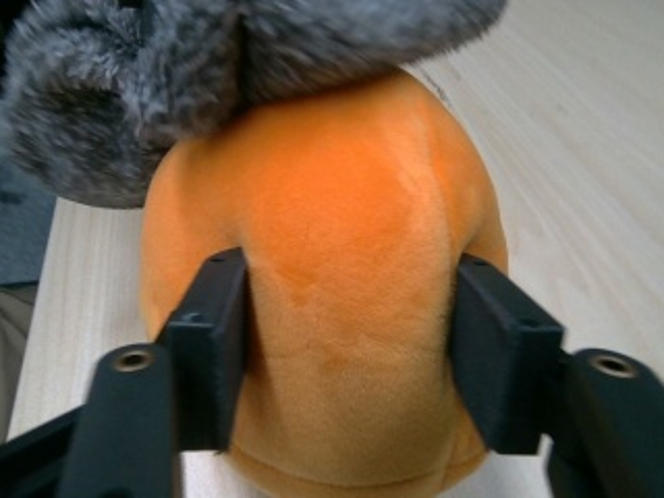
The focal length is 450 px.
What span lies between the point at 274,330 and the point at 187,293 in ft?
0.058

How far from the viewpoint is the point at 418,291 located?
83 millimetres

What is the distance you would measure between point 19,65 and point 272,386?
107mm

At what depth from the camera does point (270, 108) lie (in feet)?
0.301

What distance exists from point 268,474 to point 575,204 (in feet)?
0.813

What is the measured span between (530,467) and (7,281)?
3.777ft

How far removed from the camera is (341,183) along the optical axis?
3.24 inches

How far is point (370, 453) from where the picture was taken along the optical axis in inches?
3.37

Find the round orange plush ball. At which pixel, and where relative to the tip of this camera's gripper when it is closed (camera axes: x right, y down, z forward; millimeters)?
(337, 291), offset (0, 1, -32)

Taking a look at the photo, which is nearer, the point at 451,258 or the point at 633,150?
the point at 451,258

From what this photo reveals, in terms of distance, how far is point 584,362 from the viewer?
0.068 m

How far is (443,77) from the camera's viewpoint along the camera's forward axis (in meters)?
0.364

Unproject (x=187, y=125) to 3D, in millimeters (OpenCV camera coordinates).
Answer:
(-32, -28, 99)

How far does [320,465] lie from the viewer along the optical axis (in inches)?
3.40

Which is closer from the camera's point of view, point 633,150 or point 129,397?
point 129,397

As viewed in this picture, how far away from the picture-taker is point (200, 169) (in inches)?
3.79

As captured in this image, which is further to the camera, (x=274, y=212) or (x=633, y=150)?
(x=633, y=150)

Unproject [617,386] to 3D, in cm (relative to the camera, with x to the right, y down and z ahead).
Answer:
(3.8, 1.8, 6.2)
